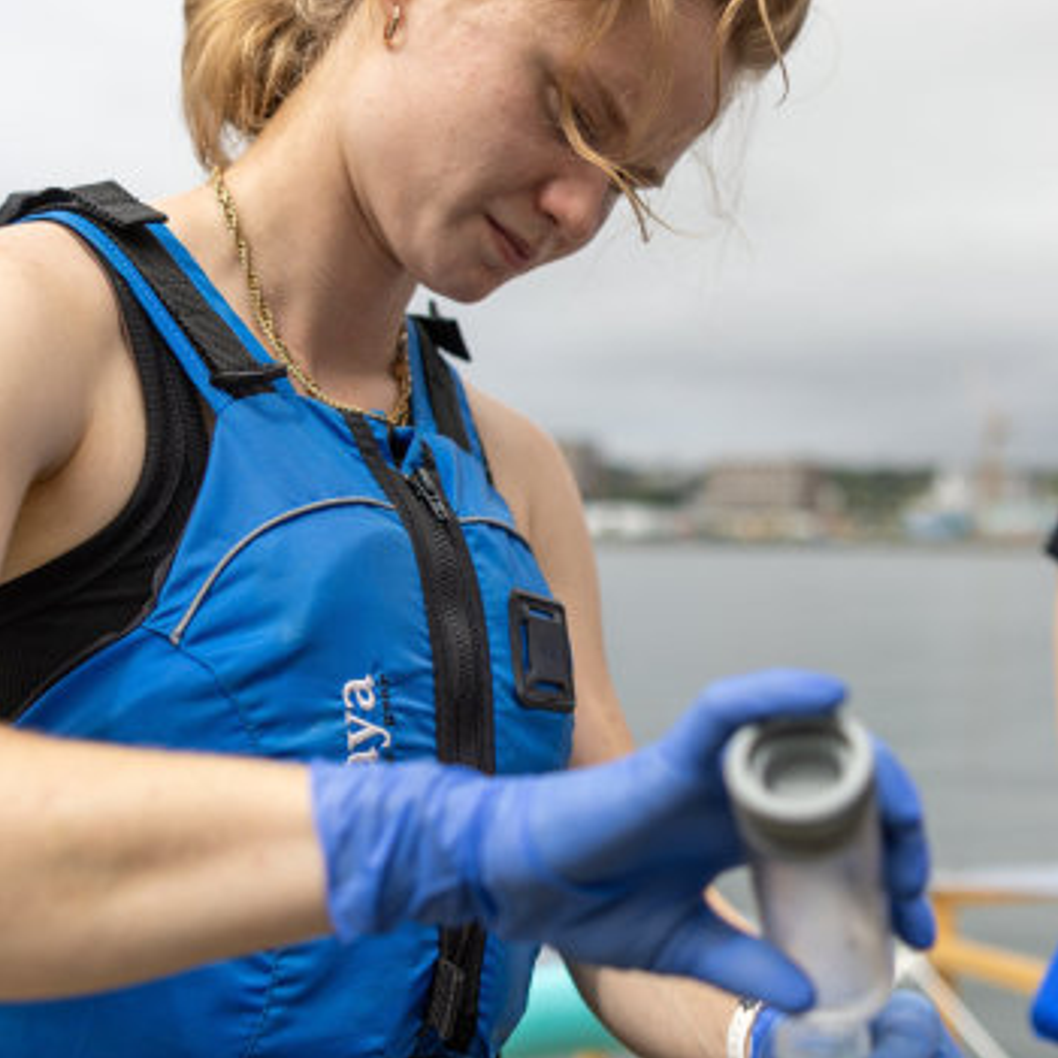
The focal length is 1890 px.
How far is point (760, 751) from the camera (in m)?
0.559
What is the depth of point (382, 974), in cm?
78.5
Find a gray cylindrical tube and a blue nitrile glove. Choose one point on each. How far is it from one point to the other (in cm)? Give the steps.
Gray cylindrical tube: pixel (817, 853), depth ≈ 55.3 cm
Blue nitrile glove: pixel (584, 847), depth ≈ 57.8 cm
Difference in the image plane ≈ 6.9 cm
Depth difference = 57.8 − 55.3 = 2.5 cm
Distance = √(difference in the image plane² + depth difference²) = √(6.9² + 2.5²) = 7.3 cm
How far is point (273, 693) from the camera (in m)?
0.747
